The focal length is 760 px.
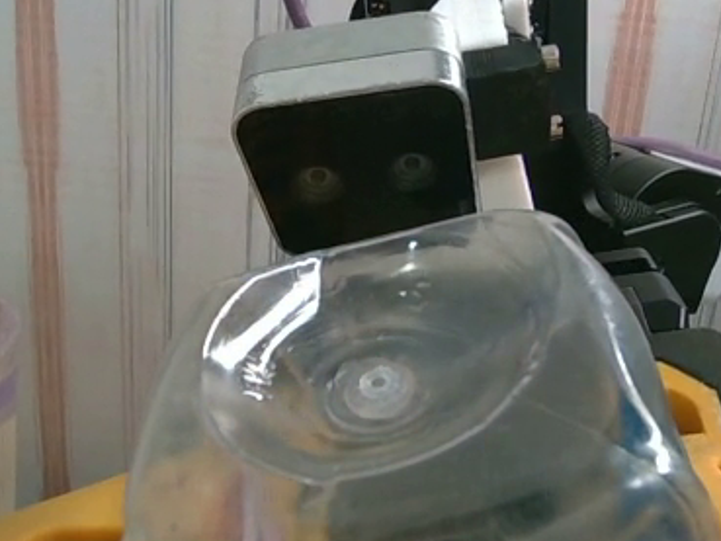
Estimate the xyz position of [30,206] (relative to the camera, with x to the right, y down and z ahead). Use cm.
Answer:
(-30.6, -6.2, 74.5)

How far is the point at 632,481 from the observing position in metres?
0.067

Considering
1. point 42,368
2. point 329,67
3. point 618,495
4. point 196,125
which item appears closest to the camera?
point 618,495

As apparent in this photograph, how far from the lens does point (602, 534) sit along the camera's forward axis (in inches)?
2.54

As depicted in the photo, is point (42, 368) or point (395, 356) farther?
point (42, 368)

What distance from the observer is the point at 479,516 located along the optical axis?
0.219ft

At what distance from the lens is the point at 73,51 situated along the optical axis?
68.6 cm

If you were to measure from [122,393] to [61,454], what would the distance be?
0.100m

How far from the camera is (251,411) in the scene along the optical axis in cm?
7.9

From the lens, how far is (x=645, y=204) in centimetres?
26.8

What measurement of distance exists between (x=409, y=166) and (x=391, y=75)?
2.0 cm

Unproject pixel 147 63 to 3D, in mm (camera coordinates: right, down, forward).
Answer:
(-187, -184, 682)

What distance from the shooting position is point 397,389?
8.0cm

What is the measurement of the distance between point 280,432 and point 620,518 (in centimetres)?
3.3

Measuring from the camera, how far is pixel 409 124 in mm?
137

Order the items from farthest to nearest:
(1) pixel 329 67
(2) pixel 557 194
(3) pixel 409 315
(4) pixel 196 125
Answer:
(4) pixel 196 125
(2) pixel 557 194
(1) pixel 329 67
(3) pixel 409 315

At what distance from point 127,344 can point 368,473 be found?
754 mm

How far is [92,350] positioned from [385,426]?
76.7 centimetres

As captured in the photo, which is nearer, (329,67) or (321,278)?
(321,278)

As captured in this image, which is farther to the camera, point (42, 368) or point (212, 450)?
point (42, 368)

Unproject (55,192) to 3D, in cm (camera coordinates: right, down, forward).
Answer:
(-28.1, -7.4, 73.7)

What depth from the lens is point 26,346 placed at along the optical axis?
800mm
